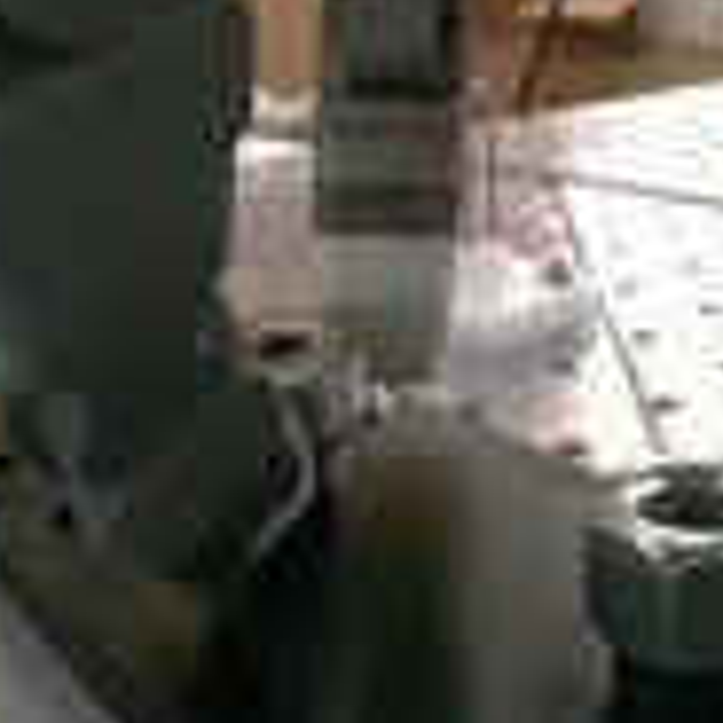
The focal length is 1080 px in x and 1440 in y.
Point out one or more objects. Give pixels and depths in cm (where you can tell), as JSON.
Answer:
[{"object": "small round metal ring", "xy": [310, 373]}, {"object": "hex nut", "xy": [687, 569], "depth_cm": 8.8}]

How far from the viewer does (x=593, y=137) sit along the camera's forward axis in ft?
1.583

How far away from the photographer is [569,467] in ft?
0.508

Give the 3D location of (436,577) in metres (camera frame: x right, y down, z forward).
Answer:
(0.009, 0.020, 0.133)

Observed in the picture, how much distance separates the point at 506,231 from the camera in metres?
0.322

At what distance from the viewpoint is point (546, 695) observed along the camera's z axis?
0.110 m

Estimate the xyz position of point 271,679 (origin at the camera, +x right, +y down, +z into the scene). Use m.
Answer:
(-0.009, 0.025, 0.118)

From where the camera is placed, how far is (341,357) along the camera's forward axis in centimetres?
14.5

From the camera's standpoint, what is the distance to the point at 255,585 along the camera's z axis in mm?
135

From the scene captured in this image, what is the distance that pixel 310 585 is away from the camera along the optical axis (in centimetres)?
13.4

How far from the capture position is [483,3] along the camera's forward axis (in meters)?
3.354

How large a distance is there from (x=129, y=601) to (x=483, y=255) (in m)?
0.136
